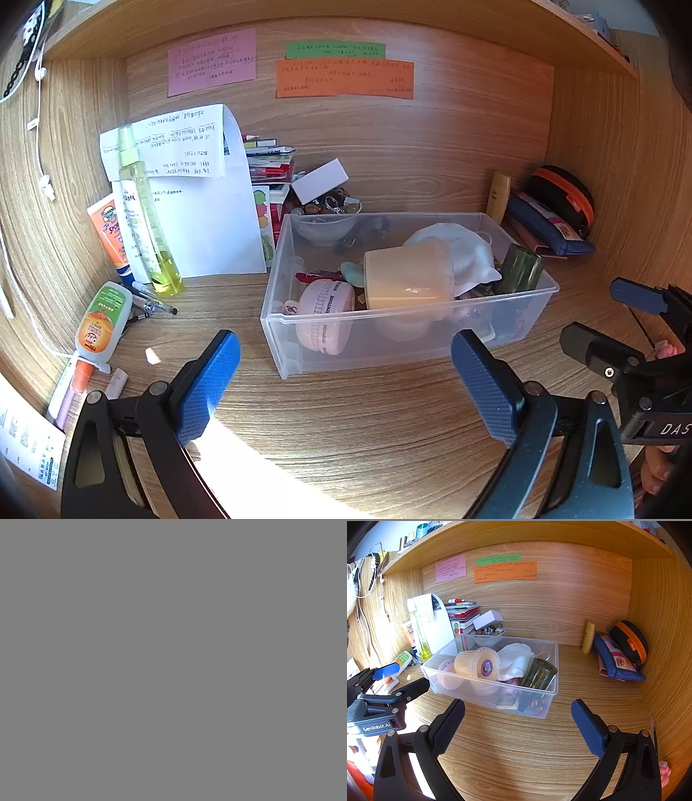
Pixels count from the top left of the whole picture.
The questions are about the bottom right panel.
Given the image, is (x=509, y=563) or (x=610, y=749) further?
(x=509, y=563)

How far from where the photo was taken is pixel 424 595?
0.253 metres

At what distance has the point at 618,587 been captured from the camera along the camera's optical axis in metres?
0.273

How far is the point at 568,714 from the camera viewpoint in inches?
8.62

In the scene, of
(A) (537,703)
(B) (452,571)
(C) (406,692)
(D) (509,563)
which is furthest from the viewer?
(B) (452,571)

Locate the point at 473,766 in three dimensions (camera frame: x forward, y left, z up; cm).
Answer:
(14.4, 6.5, -14.9)

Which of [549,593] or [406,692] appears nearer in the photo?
[406,692]

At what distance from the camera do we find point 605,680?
11.14 inches

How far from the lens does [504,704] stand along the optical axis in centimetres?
21.4

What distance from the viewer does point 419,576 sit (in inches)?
13.72

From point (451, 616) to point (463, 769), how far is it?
360 millimetres

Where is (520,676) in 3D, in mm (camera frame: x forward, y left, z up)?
(213, -4, -20)

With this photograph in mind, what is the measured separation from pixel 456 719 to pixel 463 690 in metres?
0.145

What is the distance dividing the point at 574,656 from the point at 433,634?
0.449m

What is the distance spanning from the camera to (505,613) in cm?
42.0

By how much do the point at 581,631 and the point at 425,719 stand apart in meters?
0.491

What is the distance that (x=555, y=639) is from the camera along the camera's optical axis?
17.05 inches
